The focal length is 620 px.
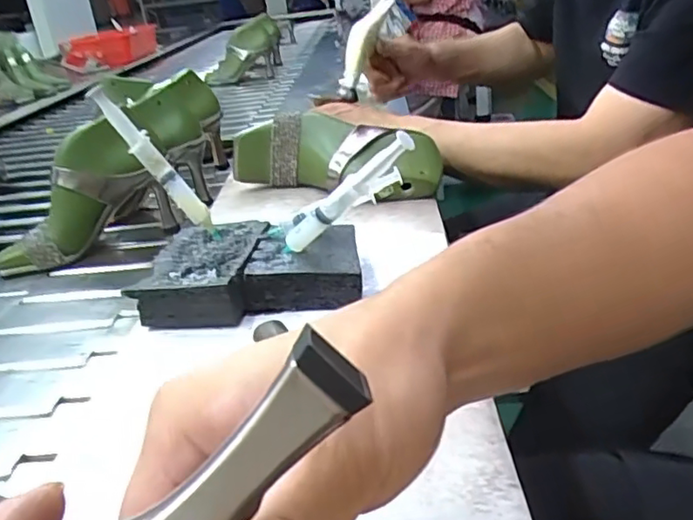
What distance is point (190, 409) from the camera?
190 millimetres

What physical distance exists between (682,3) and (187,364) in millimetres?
572

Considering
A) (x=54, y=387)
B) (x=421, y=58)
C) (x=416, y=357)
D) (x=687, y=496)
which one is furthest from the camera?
(x=421, y=58)

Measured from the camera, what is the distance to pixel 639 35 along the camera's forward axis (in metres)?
0.658

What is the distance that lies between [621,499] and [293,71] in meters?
1.774

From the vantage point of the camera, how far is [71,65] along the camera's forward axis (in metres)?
2.341

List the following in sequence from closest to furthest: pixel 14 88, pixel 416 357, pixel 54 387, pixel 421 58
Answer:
pixel 416 357 → pixel 54 387 → pixel 421 58 → pixel 14 88

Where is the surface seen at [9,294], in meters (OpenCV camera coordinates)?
(-0.370, 0.038, 0.685)

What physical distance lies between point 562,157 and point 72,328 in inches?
21.03

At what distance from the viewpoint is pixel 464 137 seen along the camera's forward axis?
71.6 centimetres

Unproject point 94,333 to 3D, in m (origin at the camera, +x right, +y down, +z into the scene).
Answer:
(-0.237, 0.069, 0.588)

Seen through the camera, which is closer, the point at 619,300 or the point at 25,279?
the point at 619,300

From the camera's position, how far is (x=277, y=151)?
0.714m

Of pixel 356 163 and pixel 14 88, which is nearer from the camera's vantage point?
pixel 356 163

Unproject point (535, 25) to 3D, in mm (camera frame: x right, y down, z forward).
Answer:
(294, -364, 971)

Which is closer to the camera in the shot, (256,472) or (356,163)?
(256,472)

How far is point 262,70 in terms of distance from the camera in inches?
83.61

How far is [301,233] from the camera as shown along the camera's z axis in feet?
1.573

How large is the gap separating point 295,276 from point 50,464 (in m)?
0.214

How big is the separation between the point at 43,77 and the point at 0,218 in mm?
1055

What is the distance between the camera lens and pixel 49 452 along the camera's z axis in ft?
1.464

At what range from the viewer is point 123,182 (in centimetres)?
74.6

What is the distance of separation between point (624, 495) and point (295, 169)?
473mm
